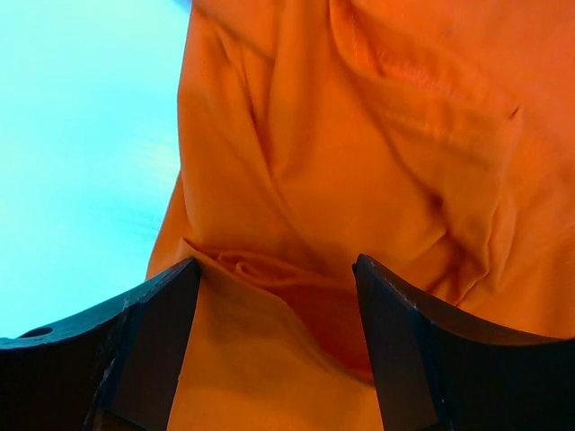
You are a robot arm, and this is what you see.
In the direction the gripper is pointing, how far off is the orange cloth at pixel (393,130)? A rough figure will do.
around 0.05 metres
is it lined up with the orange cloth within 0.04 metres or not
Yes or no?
no
